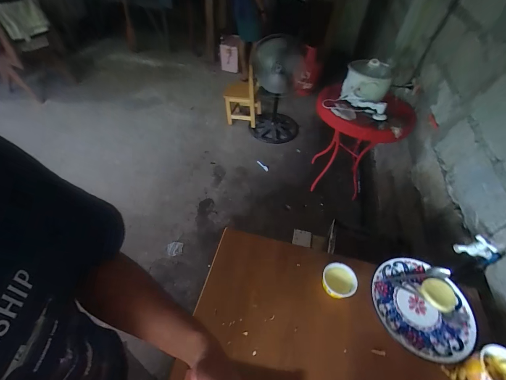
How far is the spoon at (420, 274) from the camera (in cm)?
75.4
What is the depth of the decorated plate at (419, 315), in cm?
71.1
